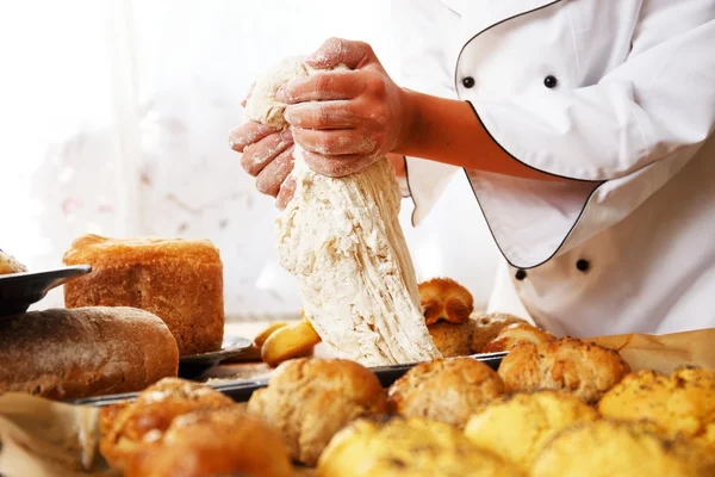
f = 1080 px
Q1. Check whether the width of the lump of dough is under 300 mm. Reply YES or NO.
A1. YES

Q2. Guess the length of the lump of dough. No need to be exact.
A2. around 316 mm

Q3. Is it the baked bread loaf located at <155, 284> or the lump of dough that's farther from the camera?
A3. the baked bread loaf

